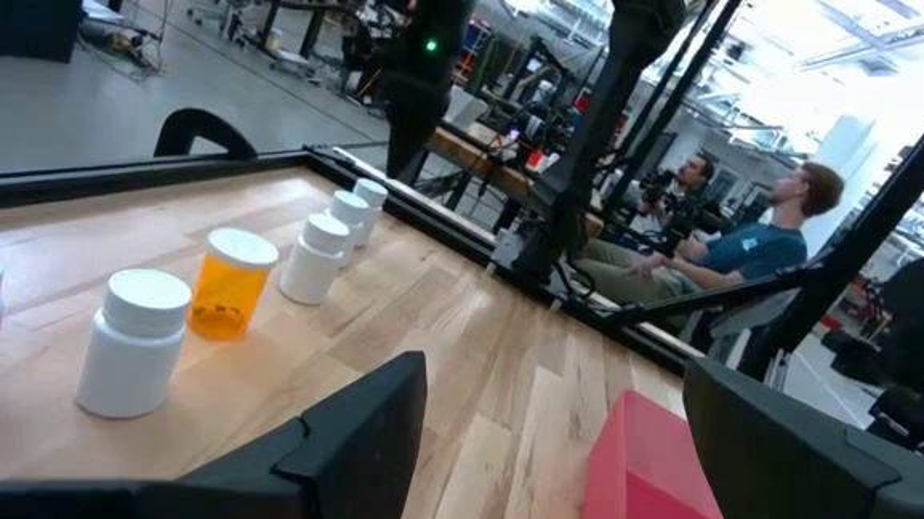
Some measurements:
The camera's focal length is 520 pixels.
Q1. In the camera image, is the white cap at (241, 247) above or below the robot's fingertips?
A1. In the camera image, the white cap at (241, 247) is above the robot's fingertips.

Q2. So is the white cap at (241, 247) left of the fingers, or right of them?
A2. The white cap at (241, 247)? left.

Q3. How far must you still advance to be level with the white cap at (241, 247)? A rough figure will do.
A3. Roughly 9 inches ahead of the tips.

